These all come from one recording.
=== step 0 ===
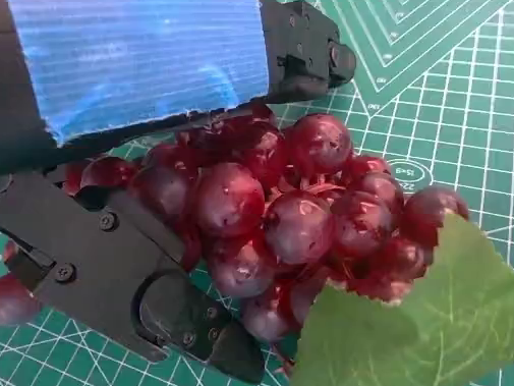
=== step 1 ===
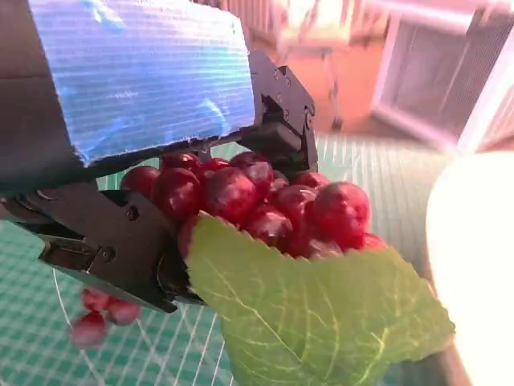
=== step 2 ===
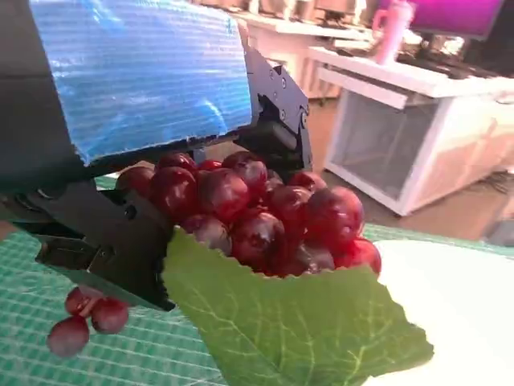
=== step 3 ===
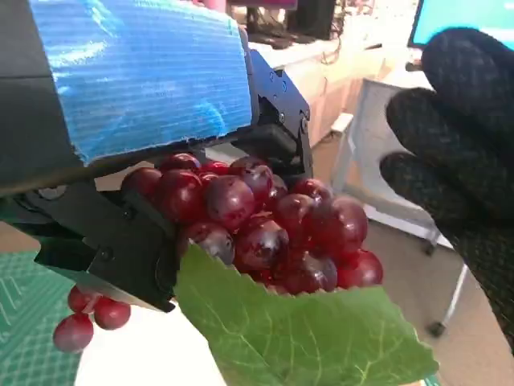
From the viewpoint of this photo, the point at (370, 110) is 95.8 cm away.
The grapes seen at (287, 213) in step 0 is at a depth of 10.8 cm.
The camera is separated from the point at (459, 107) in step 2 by 161.1 cm.
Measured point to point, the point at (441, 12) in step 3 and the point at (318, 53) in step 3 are 99.1 cm apart.
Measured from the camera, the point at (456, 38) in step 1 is 154.9 cm away.
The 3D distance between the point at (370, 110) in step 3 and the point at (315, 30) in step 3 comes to 131.2 cm.
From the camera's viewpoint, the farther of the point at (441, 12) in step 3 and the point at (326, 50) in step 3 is the point at (326, 50) in step 3.
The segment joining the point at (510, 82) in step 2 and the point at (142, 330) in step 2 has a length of 231.2 cm.
